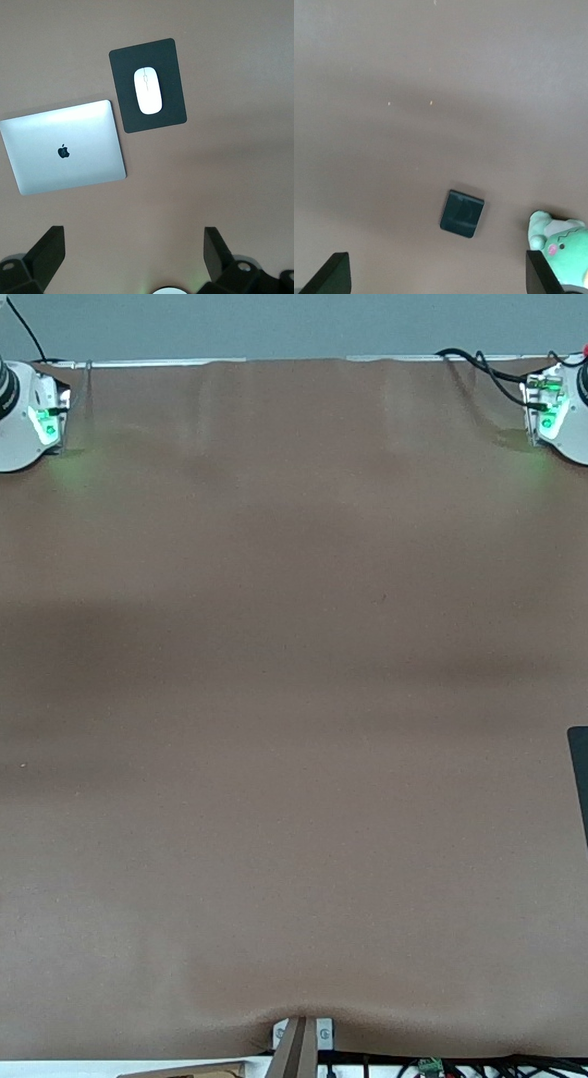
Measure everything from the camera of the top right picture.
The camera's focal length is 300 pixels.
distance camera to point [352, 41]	57.6 cm
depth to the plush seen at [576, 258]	40.5 cm
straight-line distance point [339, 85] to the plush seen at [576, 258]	51.4 cm
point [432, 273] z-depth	64.4 cm
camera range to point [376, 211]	63.8 cm
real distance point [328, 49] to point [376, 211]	33.9 cm
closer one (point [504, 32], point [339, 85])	Point [504, 32]
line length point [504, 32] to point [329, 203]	49.7 cm
